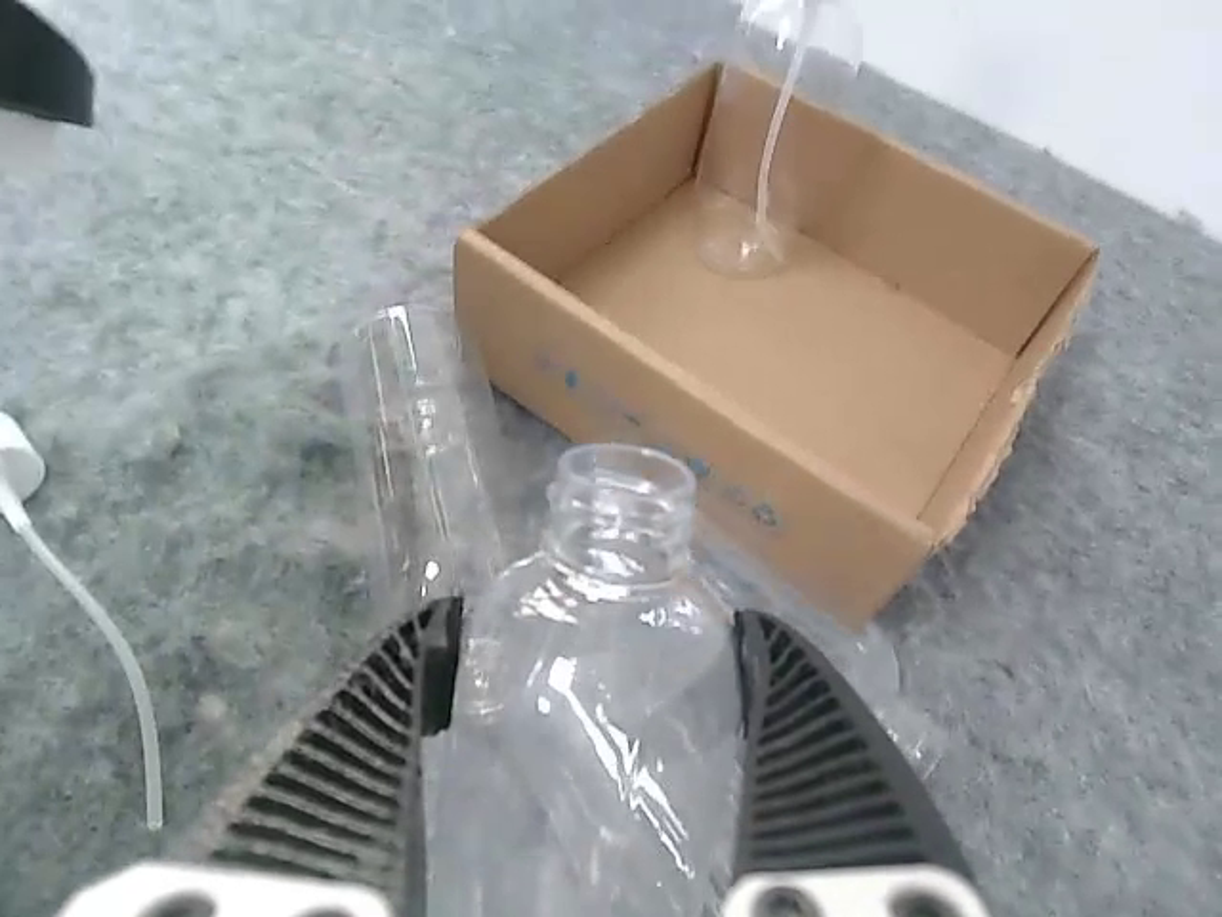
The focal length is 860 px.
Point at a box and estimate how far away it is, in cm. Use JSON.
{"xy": [659, 411], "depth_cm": 28.3}
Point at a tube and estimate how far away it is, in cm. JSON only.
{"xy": [104, 625], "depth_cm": 24.2}
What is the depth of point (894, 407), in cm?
37.1
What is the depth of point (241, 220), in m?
0.365
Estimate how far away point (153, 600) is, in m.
0.257
